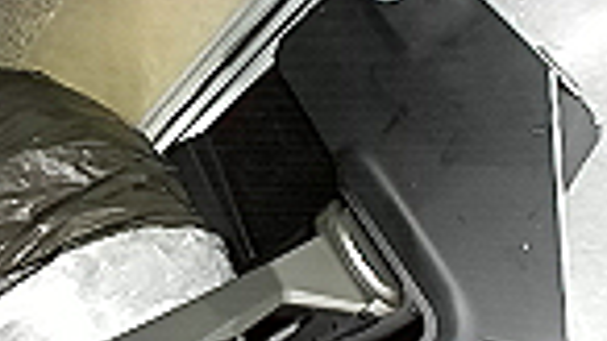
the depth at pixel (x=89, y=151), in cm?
It's roughly 31.2 cm from the lens.
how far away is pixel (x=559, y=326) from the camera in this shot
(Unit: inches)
Roughly 13.4 in.
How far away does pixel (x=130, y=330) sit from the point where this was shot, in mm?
Close to 193 mm.
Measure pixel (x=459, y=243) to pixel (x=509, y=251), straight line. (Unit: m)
My estimate is 0.045 m.
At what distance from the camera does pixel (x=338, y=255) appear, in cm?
It's about 34.4 cm away.
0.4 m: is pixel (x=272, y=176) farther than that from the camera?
yes
